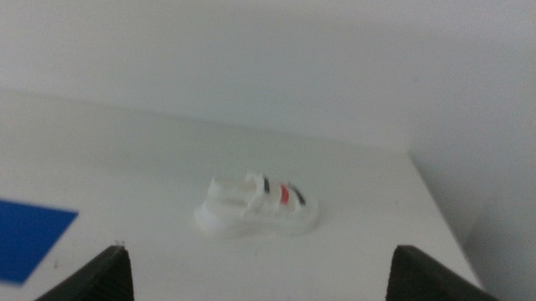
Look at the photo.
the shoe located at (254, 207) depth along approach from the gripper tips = 28 cm
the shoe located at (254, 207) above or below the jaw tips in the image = above
